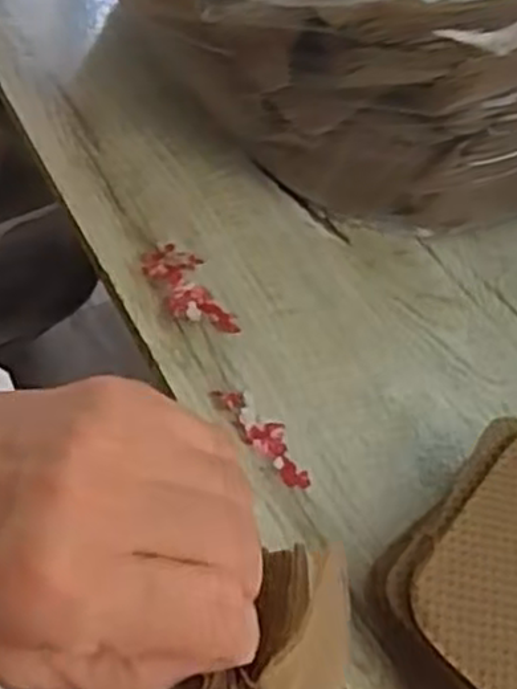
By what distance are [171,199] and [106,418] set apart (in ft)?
1.14

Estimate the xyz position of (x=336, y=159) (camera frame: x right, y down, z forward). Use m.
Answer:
(0.047, -0.114, 0.532)

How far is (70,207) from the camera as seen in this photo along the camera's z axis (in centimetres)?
54.7

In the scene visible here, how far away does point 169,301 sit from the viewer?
0.52 meters

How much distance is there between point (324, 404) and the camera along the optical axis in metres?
0.50

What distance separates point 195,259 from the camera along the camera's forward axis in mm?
535

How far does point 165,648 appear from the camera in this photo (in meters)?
0.22

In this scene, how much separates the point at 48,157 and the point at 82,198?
0.04 meters

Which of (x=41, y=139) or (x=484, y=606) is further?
(x=41, y=139)

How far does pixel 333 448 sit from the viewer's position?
1.597ft

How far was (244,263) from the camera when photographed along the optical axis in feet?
1.77

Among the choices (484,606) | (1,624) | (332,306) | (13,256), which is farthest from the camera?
(13,256)

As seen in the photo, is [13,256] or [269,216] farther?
[13,256]

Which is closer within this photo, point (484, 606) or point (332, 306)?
point (484, 606)

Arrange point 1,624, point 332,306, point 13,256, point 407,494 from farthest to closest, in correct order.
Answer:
point 13,256, point 332,306, point 407,494, point 1,624

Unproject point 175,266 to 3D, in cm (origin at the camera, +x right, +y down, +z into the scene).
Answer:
(-5.1, -4.8, 53.1)

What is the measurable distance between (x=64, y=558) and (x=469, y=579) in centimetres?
24.9

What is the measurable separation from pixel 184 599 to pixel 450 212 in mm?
381

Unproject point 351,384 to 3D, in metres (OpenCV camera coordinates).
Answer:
(0.051, 0.020, 0.507)

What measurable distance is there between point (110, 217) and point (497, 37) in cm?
25.0

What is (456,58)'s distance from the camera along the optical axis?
445mm

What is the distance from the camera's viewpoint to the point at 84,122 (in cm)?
58.9

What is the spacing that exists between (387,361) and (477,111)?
0.492ft
